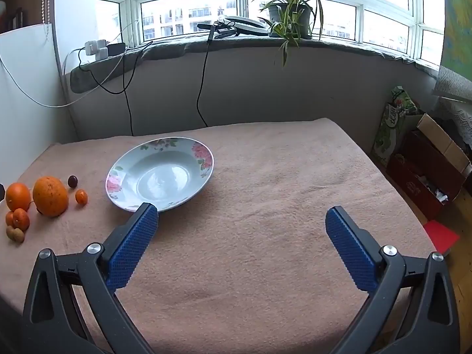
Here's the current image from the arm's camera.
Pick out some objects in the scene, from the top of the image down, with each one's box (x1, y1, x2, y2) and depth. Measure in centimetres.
- white power adapter: [84, 39, 108, 61]; 47.0 cm
- green cardboard box: [371, 103, 423, 166]; 60.0 cm
- white floral plate: [105, 137, 213, 212]; 32.2 cm
- dark red grape: [68, 175, 78, 189]; 28.8 cm

